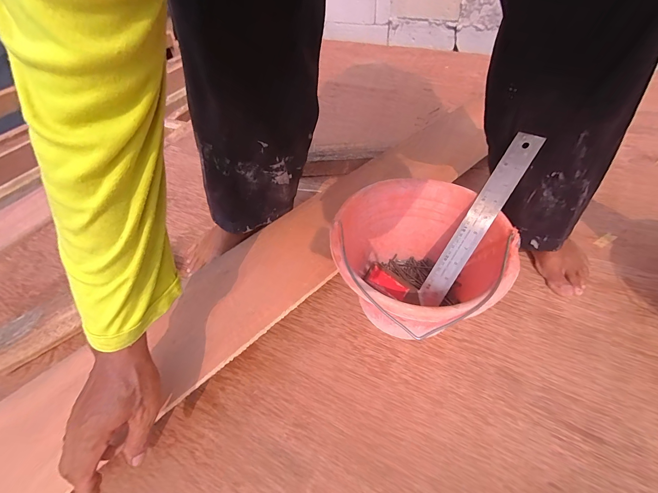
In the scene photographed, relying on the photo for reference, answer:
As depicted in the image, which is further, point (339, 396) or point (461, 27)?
point (461, 27)

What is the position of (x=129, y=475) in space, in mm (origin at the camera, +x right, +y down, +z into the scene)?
(-252, 290, 396)

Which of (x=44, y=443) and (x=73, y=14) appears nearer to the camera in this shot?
(x=73, y=14)

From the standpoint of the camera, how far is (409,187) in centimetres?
50.6

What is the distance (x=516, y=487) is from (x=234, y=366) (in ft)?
1.283

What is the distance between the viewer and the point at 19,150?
105.5 cm

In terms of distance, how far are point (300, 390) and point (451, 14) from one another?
5.622 ft

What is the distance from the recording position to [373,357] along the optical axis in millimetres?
473

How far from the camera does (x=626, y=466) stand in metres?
0.369

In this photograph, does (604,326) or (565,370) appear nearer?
(565,370)

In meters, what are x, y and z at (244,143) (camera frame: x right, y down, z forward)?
(-0.114, -0.139, 0.424)

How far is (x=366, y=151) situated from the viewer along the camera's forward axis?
759 millimetres

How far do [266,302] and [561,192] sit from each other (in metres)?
0.447

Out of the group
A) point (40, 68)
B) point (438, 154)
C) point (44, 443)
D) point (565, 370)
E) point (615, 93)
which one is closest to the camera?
point (40, 68)

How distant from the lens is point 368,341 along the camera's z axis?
48.9cm

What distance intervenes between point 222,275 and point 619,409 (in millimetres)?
591

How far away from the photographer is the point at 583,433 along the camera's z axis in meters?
0.390

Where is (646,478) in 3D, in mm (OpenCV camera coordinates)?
(363, 266, 359)

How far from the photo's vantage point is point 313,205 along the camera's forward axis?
619 millimetres

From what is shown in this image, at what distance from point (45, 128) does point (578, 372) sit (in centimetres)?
63.8

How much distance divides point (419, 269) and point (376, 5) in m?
1.585

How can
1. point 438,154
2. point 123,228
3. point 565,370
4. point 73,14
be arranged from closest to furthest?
point 73,14
point 123,228
point 565,370
point 438,154

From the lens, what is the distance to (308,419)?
1.385 ft
